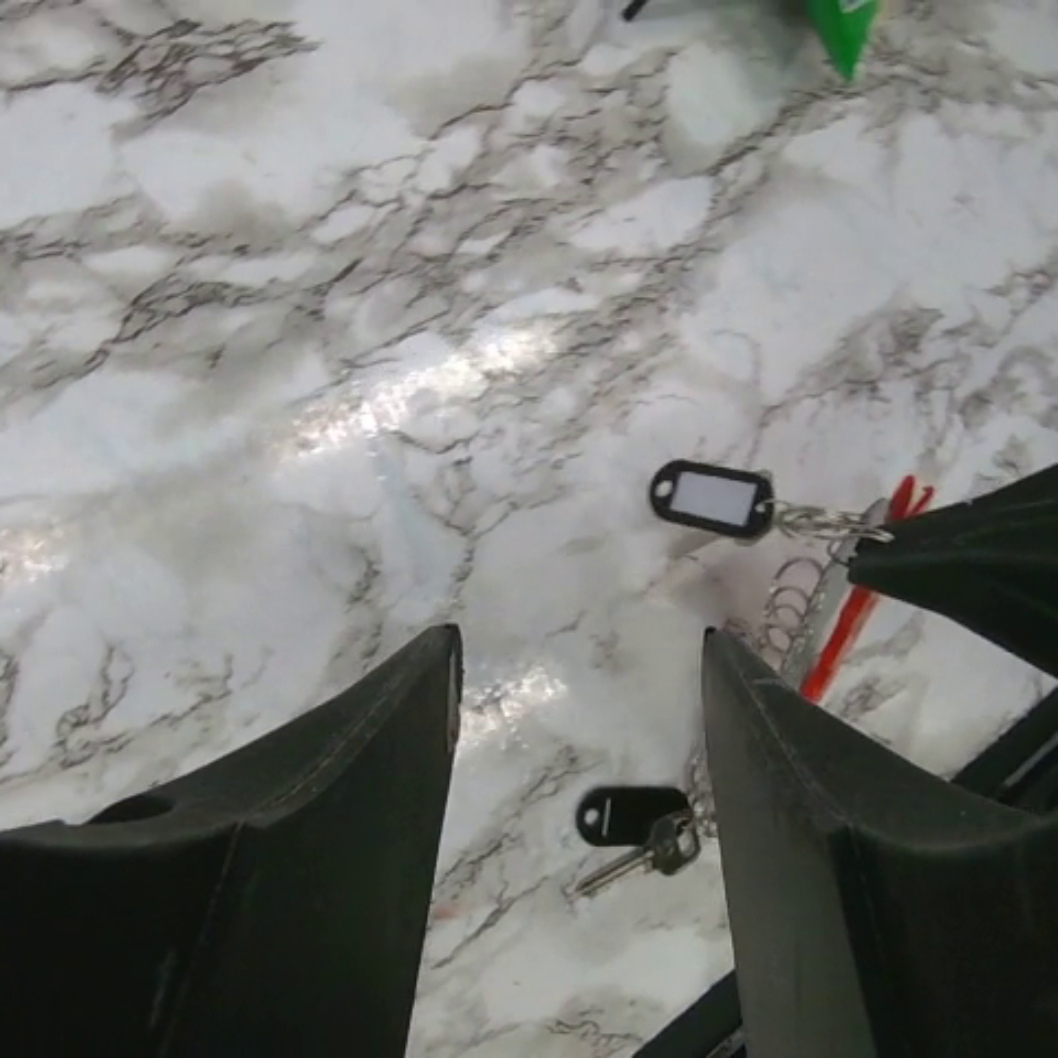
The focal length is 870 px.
Considering only the vertical axis of the image, is the black tag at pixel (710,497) down or up from the key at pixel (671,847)?

up

Does the black tag have a width smaller than 0.91 centimetres?

nope

